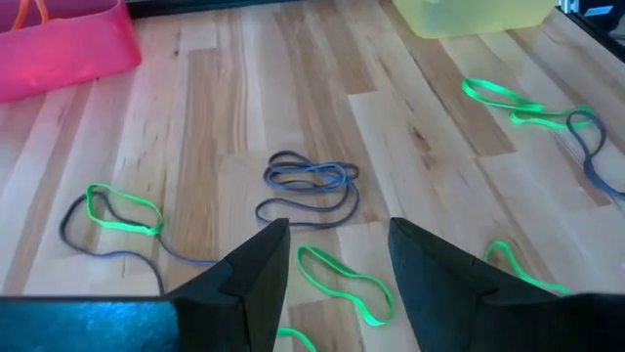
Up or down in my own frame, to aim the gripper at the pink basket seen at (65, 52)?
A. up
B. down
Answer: A
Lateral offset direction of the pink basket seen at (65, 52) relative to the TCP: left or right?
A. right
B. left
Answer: B
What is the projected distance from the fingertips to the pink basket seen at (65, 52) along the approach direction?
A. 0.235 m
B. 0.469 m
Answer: A
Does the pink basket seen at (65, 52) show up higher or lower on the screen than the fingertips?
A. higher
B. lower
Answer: A
